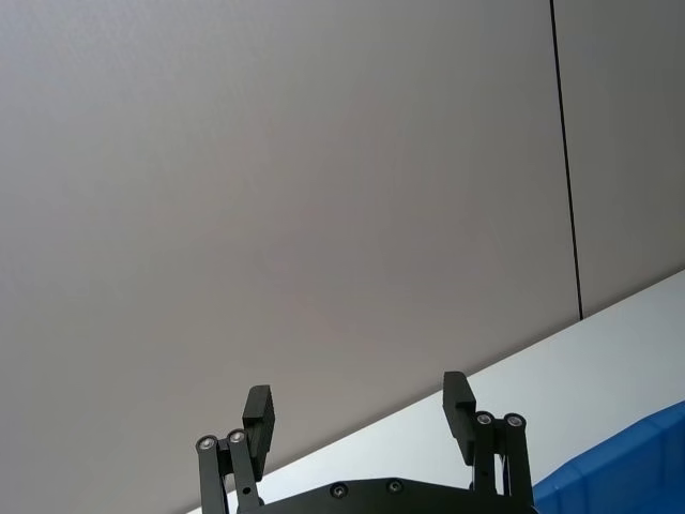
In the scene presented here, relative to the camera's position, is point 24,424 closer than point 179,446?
Yes

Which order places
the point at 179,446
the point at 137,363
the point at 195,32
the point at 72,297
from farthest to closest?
the point at 179,446 > the point at 137,363 > the point at 72,297 > the point at 195,32

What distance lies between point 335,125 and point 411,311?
0.214 metres

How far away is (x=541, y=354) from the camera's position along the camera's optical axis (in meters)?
0.502

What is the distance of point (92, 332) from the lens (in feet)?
1.207

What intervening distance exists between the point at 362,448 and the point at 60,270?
33.5 centimetres

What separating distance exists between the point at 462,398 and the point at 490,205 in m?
0.337

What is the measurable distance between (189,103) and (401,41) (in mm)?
197

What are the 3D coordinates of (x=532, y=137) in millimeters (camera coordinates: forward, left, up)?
(454, -203, 122)

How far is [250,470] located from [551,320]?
48.9cm

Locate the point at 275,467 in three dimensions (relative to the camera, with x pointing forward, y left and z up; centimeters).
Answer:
(46.0, 7.5, -23.8)

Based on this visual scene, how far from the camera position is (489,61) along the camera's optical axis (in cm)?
41.5

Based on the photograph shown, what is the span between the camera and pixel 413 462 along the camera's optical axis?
0.418 metres

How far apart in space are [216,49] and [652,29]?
1.522 feet

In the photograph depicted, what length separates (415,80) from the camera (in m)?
0.397

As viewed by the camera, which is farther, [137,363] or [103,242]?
[137,363]

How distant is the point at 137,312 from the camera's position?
1.231 ft

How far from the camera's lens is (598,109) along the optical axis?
18.47 inches

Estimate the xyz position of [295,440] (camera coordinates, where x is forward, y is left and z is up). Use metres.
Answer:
(0.463, 0.053, -0.209)

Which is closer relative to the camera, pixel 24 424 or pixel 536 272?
pixel 24 424

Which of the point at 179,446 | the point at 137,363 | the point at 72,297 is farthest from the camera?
the point at 179,446

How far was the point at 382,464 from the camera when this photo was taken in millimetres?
424

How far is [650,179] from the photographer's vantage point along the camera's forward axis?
20.44 inches
